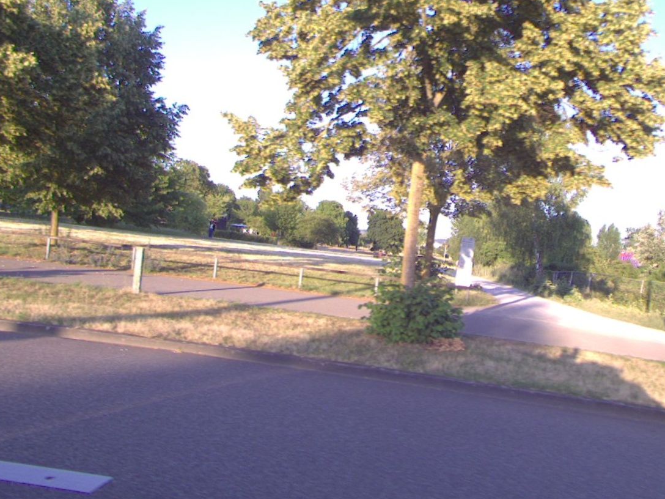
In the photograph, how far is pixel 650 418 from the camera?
692 centimetres

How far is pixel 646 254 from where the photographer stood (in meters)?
74.2

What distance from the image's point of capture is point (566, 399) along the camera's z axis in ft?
23.6

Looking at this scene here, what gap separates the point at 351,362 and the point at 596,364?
16.6 ft

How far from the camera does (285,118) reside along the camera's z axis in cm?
1029

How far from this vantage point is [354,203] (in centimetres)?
1968

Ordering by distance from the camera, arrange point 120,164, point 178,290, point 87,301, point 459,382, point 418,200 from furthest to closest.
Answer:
1. point 120,164
2. point 178,290
3. point 87,301
4. point 418,200
5. point 459,382

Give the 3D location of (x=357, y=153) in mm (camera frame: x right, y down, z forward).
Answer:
(481, -1683, 11133)

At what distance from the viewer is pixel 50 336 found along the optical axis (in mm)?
8117

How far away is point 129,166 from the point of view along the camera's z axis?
1837cm

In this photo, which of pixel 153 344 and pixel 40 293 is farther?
pixel 40 293

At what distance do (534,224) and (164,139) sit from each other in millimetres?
23593

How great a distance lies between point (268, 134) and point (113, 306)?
4.13 metres

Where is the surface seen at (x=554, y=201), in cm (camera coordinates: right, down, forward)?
(1402, -295, 3698)

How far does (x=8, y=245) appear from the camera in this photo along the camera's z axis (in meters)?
19.8

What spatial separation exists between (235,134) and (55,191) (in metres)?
9.58

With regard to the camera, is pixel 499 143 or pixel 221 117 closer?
pixel 499 143

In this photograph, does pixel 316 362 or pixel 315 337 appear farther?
pixel 315 337

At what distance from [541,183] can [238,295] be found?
754 centimetres

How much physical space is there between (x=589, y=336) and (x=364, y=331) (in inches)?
266

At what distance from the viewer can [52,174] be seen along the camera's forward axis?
1768 cm

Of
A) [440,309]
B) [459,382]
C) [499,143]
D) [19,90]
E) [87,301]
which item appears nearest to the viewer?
[459,382]

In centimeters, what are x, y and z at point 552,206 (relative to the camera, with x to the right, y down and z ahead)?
(1330, -250, 3524)
